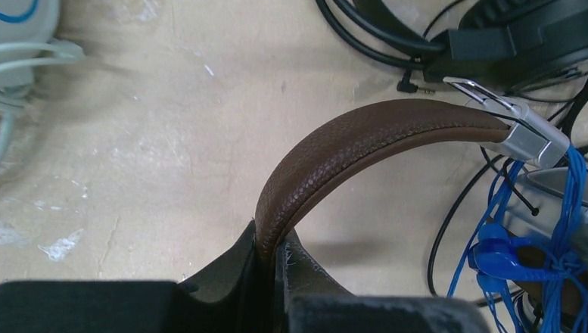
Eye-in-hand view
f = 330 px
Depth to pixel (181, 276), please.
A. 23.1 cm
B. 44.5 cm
A
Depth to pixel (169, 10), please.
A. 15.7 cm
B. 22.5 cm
B
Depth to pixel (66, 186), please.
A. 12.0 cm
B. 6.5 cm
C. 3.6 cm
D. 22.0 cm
D
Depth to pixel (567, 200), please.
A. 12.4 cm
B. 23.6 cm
A
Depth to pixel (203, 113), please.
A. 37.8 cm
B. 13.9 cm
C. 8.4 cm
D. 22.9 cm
D
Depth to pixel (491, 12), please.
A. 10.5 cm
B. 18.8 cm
B
